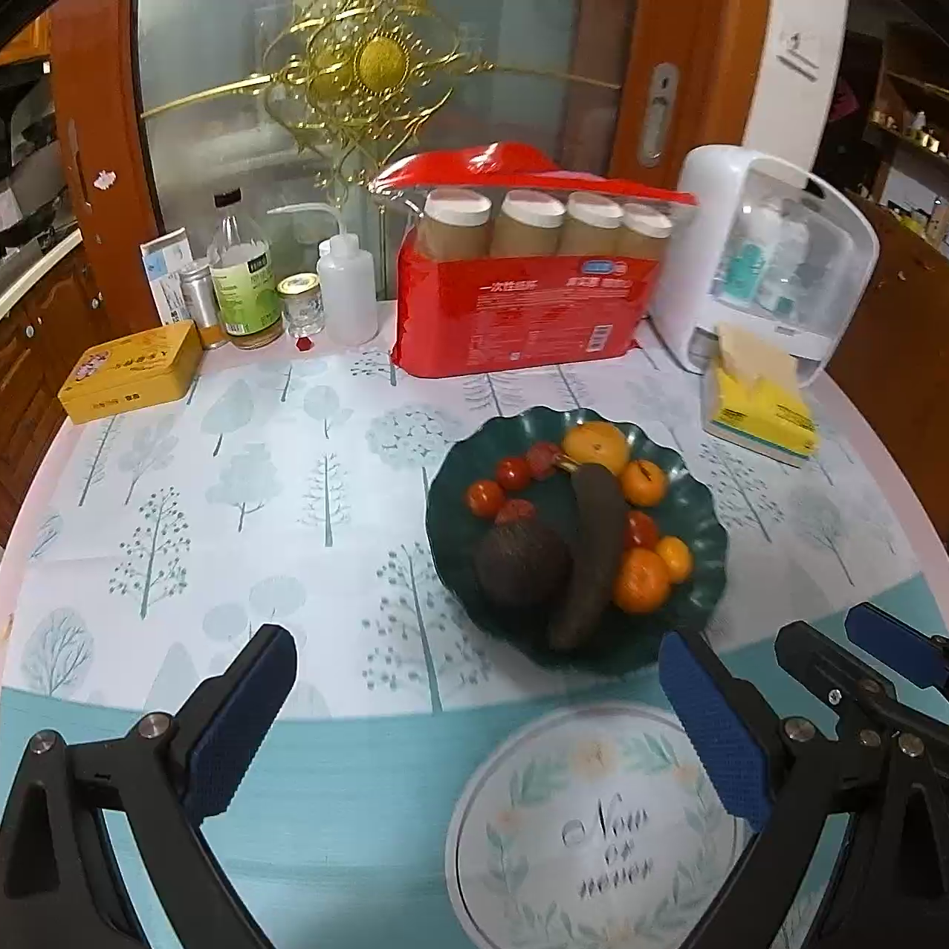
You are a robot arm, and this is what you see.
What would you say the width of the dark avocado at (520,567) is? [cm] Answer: 6.1 centimeters
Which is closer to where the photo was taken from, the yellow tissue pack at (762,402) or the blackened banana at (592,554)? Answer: the blackened banana
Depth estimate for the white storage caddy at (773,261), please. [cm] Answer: 43.1 centimeters
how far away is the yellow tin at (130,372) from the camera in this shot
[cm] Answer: 38.6 centimeters
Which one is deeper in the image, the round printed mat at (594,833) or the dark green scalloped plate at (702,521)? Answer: the dark green scalloped plate
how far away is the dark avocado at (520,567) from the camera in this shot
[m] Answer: 0.271 meters
